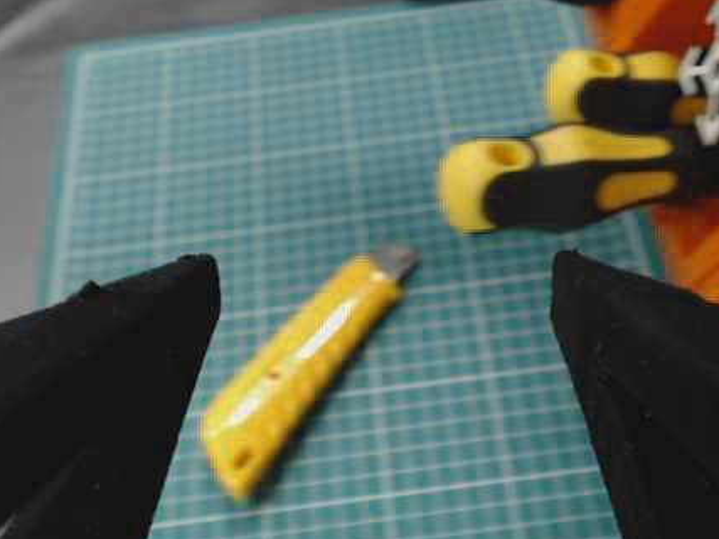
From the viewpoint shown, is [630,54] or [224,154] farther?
[224,154]

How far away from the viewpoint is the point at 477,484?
1.435ft

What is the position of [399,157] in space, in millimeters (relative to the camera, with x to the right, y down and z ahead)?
(20, -55, 539)

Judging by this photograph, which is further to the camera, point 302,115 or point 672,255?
point 302,115

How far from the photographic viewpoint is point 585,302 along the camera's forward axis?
0.450 feet

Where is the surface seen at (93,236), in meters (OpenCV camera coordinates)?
(-0.127, -0.016, 0.524)

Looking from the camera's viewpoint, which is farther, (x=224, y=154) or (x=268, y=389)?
(x=224, y=154)

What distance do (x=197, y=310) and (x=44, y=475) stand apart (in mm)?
64

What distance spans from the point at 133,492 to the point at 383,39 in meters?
0.49

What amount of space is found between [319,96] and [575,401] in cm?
21.4

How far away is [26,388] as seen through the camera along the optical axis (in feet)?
0.30

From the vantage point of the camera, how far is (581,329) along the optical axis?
0.14 meters

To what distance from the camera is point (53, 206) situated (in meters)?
0.54

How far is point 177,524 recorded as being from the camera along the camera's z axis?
0.44 metres

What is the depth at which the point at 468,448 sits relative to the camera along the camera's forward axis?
1.465ft

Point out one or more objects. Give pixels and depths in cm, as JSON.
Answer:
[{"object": "cutter", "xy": [303, 364], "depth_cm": 46.1}]

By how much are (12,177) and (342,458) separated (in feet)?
0.76

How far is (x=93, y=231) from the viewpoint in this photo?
1.724 ft
